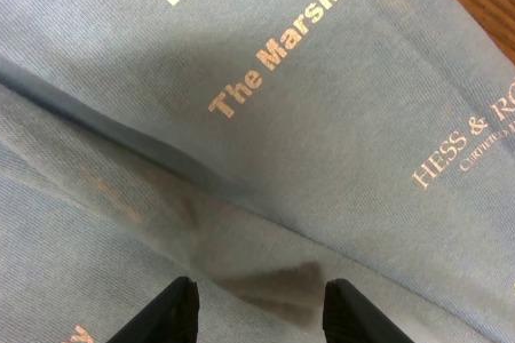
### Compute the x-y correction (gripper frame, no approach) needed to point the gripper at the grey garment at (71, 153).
Move the gripper 5.3 cm to the left and 3.0 cm up.

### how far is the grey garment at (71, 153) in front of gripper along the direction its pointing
Estimated 2.3 cm.

